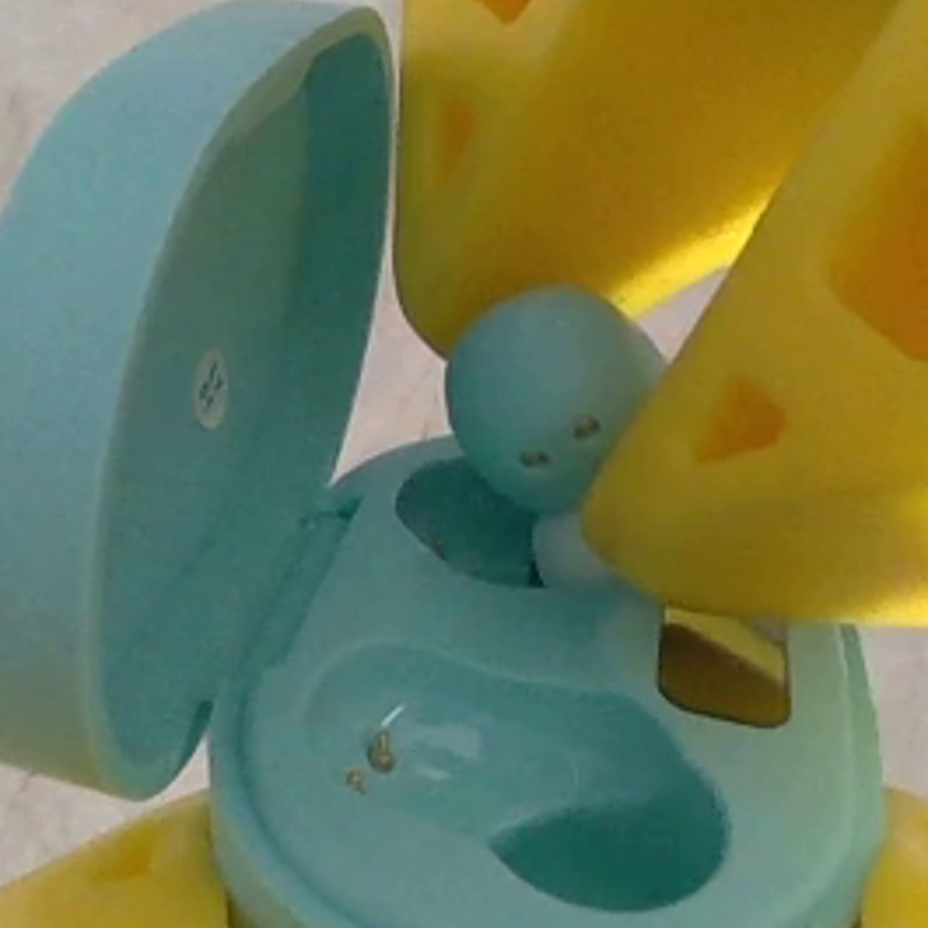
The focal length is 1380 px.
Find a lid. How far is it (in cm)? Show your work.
Location: (162, 334)
Edges: (53, 774), (246, 3)
Apparent size = √((246 − 53)² + (774 − 3)²) = 795 px
Real size ≈ 4.6 cm
Distance = focal length × real size ÷ apparent size = 1380 × 4.6 ÷ 795 = 8.0 cm
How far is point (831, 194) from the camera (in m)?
0.071
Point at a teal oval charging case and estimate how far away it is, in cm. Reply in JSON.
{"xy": [544, 901], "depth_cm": 6.8}
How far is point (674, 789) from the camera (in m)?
0.077
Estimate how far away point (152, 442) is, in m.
0.076
